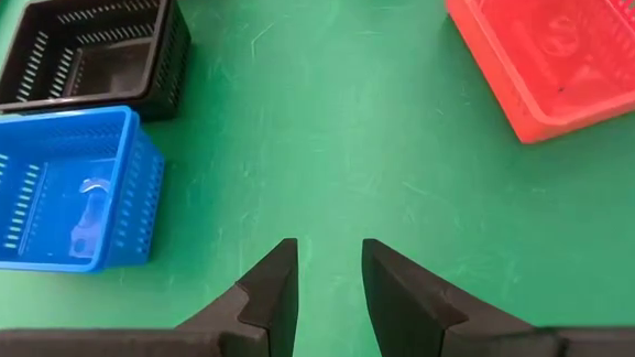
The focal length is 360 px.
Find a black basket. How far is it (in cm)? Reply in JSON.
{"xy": [97, 55], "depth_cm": 35.5}
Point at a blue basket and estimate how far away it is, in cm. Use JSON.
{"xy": [50, 211], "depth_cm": 31.1}
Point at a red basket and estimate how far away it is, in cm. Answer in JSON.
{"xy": [556, 44], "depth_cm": 24.0}
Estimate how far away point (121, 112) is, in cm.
24.3
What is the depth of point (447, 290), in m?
0.071
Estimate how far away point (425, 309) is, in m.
0.064
